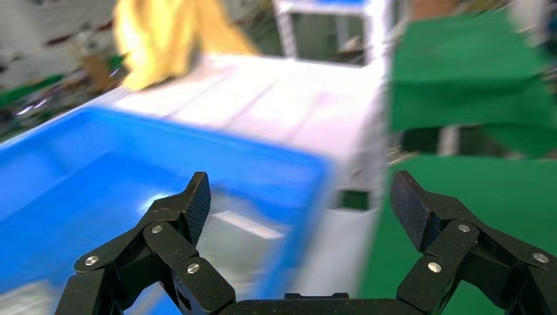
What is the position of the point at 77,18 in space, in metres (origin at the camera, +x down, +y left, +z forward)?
(-1.713, 2.419, 3.400)

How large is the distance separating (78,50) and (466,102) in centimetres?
408.7

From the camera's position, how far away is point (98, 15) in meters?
3.536

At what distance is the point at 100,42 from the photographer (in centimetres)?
356.4

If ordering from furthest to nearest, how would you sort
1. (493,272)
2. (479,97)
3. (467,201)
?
1. (479,97)
2. (467,201)
3. (493,272)

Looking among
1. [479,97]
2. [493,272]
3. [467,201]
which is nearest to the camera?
[493,272]

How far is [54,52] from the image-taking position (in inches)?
129.16

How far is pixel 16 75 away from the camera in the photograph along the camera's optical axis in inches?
122.36

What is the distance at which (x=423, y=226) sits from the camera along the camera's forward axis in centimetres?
12.0

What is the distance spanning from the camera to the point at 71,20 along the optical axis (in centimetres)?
336.4

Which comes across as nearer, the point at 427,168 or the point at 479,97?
the point at 427,168

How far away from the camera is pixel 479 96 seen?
1045mm

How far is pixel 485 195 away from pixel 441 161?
5.24 inches

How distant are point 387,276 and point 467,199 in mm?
229

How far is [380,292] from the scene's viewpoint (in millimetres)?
539

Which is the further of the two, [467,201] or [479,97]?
[479,97]

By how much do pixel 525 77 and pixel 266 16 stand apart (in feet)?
13.684

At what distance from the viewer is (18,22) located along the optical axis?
10.038 ft

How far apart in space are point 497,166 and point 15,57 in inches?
169.52

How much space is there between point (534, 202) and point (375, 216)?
0.996ft

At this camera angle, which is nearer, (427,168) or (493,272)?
(493,272)

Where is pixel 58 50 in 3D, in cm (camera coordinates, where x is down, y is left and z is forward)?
(-128.8, 257.9, 330.2)

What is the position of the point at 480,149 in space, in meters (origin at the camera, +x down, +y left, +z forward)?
(-0.065, -1.117, 1.573)
